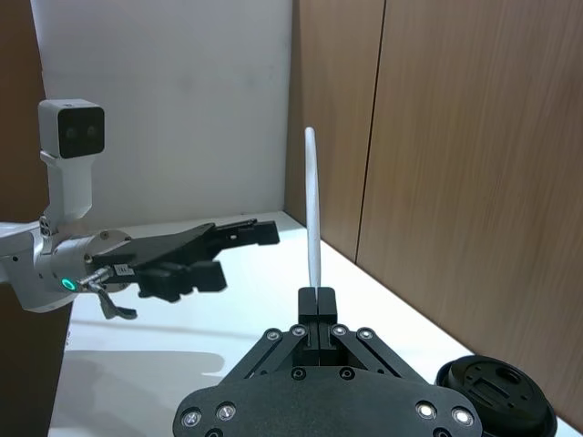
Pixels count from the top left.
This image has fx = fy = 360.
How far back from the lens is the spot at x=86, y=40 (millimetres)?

About 693 millimetres

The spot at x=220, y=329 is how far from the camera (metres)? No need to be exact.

About 0.49 metres

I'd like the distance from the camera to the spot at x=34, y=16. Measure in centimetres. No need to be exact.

About 65 centimetres

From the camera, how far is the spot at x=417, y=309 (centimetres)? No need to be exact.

About 57 centimetres

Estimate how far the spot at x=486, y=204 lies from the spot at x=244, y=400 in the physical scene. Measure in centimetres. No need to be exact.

About 43 centimetres

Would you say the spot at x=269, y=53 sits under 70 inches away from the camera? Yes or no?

Yes

